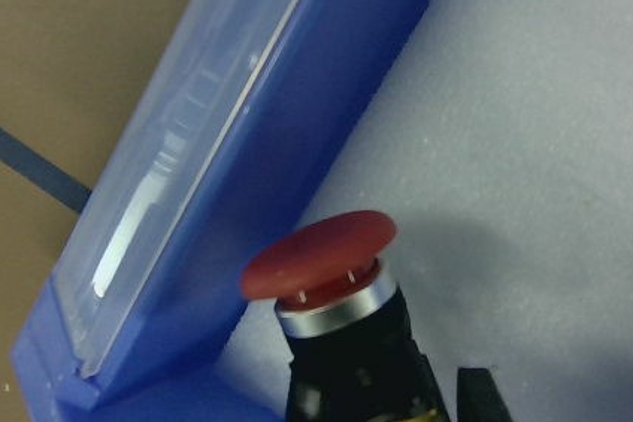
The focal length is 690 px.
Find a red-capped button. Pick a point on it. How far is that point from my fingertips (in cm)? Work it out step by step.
Where the fingertips would meet: at (389, 413), depth: about 16.0 cm
Red-capped button: at (323, 263), depth: about 14.9 cm
Ahead = object depth - fingertip depth = 14.9 - 16.0 = -1.1 cm
Right of the fingertips: about -1.5 cm
Down from the fingertips: about -3.6 cm
Total distance = sqrt(ahead^2 + right^2 + down^2) = sqrt((-1.1)^2 + (-1.5)^2 + (-3.6)^2) = 4.1 cm
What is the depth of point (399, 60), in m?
0.191
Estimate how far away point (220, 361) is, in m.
0.212
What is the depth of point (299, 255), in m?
0.153
